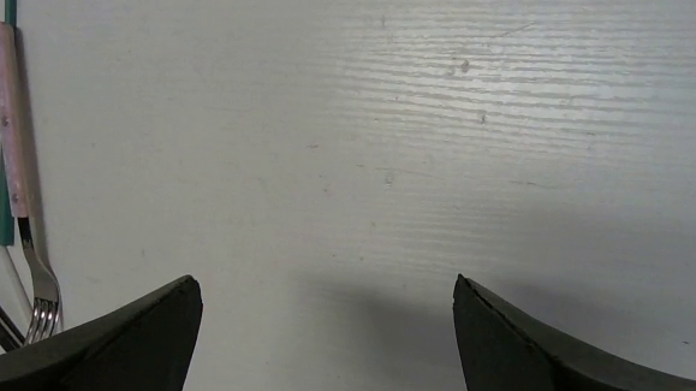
Measured left/right from the fingertips, the teal stick sits 0.219m left.
Projected onto the approach axis, the distance from the fingertips to the teal stick comes to 0.111m.
